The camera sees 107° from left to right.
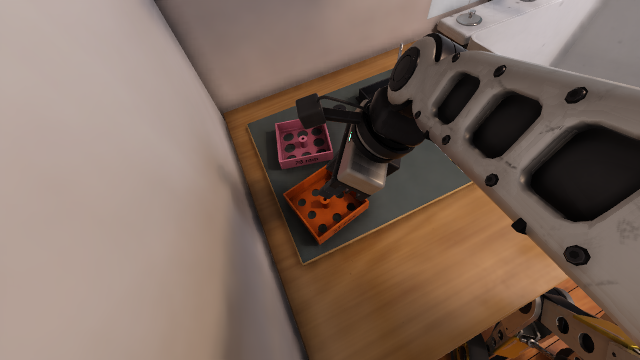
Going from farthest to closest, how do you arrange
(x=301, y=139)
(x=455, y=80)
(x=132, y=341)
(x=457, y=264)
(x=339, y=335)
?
(x=301, y=139) > (x=457, y=264) > (x=339, y=335) > (x=455, y=80) > (x=132, y=341)

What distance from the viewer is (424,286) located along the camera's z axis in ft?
1.24

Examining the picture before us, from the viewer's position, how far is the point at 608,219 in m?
0.07

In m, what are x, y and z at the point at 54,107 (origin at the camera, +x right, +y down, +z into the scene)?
(-0.112, -0.031, 0.101)

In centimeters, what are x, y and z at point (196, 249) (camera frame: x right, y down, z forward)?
(-8.8, 4.9, 17.0)

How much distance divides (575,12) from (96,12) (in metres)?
1.22

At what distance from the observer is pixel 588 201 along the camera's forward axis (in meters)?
0.08

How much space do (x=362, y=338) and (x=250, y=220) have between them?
250 millimetres

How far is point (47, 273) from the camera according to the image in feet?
0.23

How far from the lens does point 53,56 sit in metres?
0.11

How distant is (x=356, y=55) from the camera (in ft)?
2.26

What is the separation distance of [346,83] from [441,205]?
1.338ft

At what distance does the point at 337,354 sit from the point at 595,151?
376 mm

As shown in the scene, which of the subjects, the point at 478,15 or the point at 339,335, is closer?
the point at 339,335

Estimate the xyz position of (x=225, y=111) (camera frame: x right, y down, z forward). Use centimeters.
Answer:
(-25.5, -18.5, 64.6)

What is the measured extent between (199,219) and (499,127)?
0.695 feet

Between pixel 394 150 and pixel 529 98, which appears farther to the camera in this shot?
pixel 394 150

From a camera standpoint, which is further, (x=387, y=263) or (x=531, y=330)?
(x=531, y=330)

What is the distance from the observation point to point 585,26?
82.2cm

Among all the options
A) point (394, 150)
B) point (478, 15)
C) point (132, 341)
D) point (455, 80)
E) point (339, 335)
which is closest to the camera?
point (132, 341)

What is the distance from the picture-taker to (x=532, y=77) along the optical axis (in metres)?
0.10

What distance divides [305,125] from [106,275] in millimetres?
185

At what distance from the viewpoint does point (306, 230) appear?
0.44 meters
